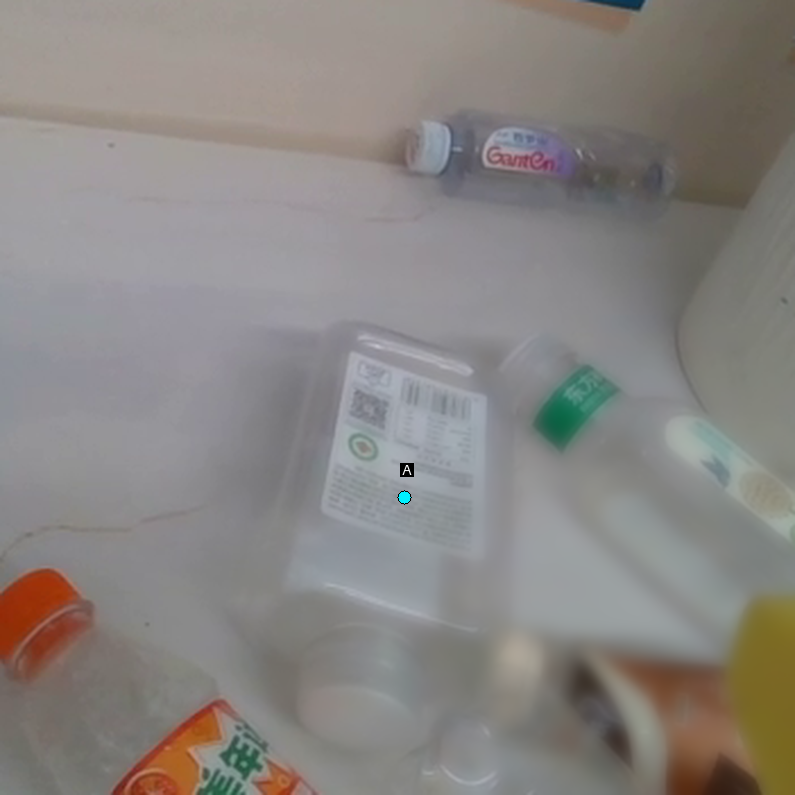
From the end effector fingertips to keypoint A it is 233 mm.
